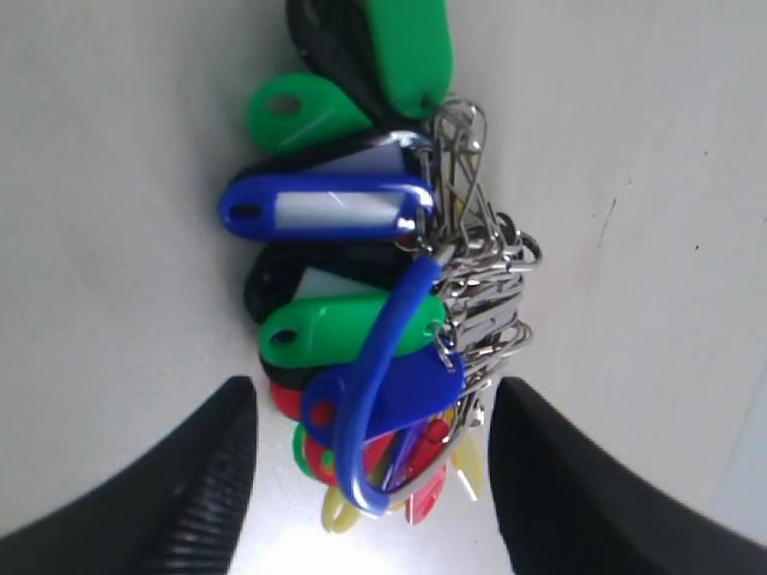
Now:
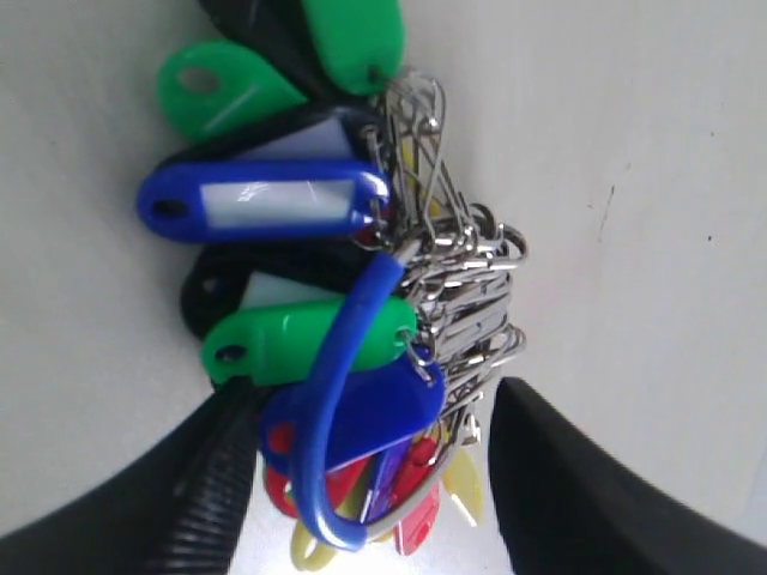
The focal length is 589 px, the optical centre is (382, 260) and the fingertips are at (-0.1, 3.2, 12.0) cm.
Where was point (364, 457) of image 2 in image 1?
[392, 432]
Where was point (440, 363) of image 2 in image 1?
[458, 352]
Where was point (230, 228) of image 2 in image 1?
[295, 229]
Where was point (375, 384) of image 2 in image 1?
[405, 368]
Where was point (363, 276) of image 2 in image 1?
[406, 274]
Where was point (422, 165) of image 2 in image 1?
[458, 179]
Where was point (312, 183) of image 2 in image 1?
[369, 194]
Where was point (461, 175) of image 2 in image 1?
[489, 187]
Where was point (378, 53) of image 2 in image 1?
[430, 83]
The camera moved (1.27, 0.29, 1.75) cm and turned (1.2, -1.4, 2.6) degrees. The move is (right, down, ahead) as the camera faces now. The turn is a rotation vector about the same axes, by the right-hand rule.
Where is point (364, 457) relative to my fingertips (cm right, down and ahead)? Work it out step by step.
Match in image 1: (392, 432)
Lens distortion: small
With the camera's turn undone = (392, 432) rotated by (-1.2, 1.4, -2.6) degrees = (415, 445)
Shift in x = 415 − 364 = 51 px
Pixels from centre = 415 − 382 = 33 px
Depth = (focal length × move right − pixels from centre × move ahead) ÷ shift = (589 × 1.27 − 33 × 1.75) ÷ 51 = (748.03 − 57.75) ÷ 51 = 690.28 ÷ 51 = 13.5 cm
Right of the camera = (x − centre x) × depth ÷ focal length = (364 − 382) × 13.5 ÷ 589 = -0.4 cm
Down from the camera = (y − centre y) × depth ÷ focal length = (457 − 260) × 13.5 ÷ 589 = 4.5 cm
Offset = (right, down, depth) − fingertips = (-0.4, 4.5, 13.5) − (-0.1, 3.2, 12.0) = (-0.3, 1.3, 1.5) cm
Between the fingers? maybe
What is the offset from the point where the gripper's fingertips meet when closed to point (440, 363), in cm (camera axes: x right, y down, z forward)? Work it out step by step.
Match in image 1: (458, 352)
Lens distortion: small
With the camera's turn undone = (458, 352) rotated by (-1.2, 1.4, -2.6) degrees = (477, 361)
Shift in x = 477 − 440 = 37 px
Pixels from centre = 477 − 382 = 95 px
Depth = (focal length × move right − pixels from centre × move ahead) ÷ shift = (589 × 1.27 − 95 × 1.75) ÷ 37 = (748.03 − 166.25) ÷ 37 = 581.78 ÷ 37 = 15.7 cm
Right of the camera = (x − centre x) × depth ÷ focal length = (440 − 382) × 15.7 ÷ 589 = 1.5 cm
Down from the camera = (y − centre y) × depth ÷ focal length = (363 − 260) × 15.7 ÷ 589 = 2.7 cm
Offset = (right, down, depth) − fingertips = (1.5, 2.7, 15.7) − (-0.1, 3.2, 12.0) = (1.6, -0.5, 3.7) cm
Between the fingers? no
